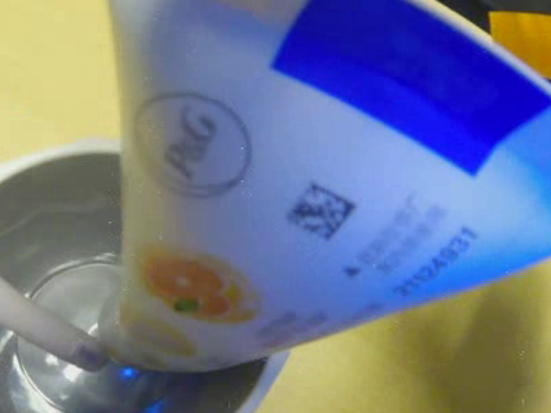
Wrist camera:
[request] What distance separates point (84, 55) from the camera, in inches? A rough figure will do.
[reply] 10 in
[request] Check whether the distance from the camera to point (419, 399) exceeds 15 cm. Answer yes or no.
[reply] yes
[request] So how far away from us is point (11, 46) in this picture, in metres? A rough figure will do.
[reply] 0.25 m
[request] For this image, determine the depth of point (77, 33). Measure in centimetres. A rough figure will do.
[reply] 27 cm
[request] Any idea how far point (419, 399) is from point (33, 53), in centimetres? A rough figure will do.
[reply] 35 cm
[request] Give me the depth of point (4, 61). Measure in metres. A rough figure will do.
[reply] 0.24 m
